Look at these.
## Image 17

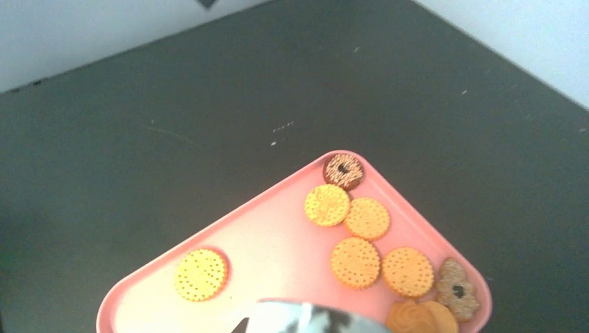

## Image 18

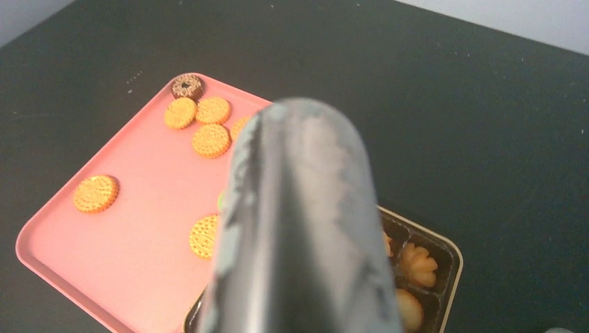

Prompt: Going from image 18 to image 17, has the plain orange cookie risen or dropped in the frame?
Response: Dropped

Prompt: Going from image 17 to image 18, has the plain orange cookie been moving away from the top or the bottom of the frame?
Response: The bottom

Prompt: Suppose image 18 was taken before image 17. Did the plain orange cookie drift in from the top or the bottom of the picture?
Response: The top

